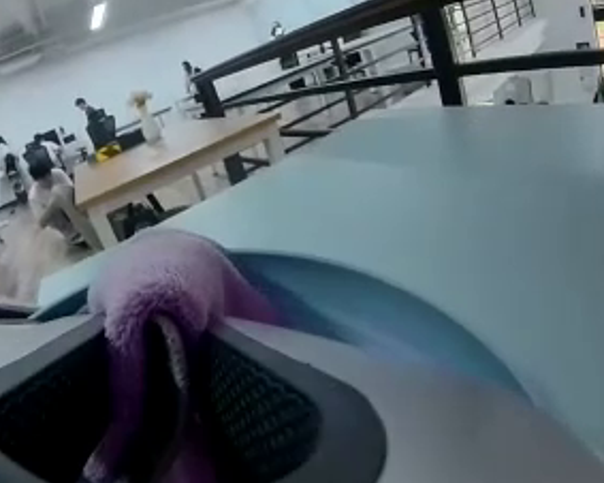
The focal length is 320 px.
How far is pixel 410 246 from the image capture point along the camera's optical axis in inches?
13.63

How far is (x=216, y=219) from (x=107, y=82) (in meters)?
5.596

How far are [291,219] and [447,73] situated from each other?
0.642m

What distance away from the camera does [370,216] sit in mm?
409

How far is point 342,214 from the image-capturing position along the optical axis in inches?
16.79

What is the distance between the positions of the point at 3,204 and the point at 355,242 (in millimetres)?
6126

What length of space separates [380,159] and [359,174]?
54 millimetres

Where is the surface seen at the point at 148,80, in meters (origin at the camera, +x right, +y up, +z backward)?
(-2.550, 2.828, -4.735)

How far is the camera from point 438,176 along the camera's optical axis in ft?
1.459

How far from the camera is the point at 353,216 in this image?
1.370 ft

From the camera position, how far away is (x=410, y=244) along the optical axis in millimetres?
349

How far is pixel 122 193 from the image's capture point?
89.5cm

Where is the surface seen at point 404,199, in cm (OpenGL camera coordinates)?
(12.6, 4.7, -42.1)

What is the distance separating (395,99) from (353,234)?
3.612 meters

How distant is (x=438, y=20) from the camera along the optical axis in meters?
0.716

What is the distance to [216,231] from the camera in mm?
459

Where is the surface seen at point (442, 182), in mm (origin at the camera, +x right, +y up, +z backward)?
(180, 66, -429)
